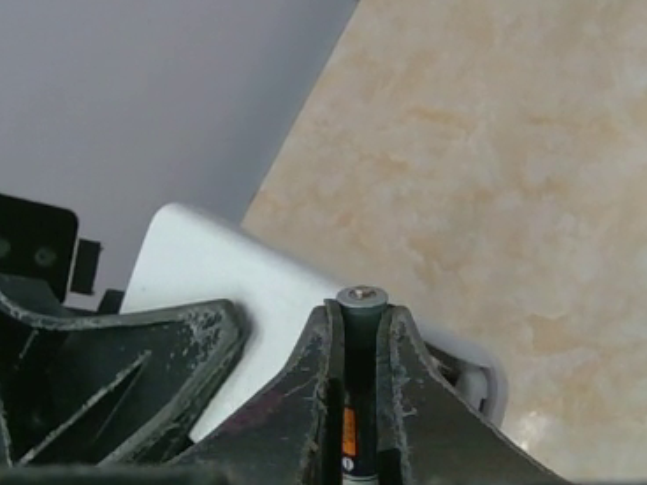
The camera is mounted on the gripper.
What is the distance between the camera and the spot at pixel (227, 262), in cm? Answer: Around 20.0cm.
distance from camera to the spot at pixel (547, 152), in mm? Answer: Close to 554mm.
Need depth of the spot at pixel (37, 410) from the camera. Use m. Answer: I'd say 0.230m.
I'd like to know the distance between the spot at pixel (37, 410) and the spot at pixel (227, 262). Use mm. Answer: Best guess: 78mm.
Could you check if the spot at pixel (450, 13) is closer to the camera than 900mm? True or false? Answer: true
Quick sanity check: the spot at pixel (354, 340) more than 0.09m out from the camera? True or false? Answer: true
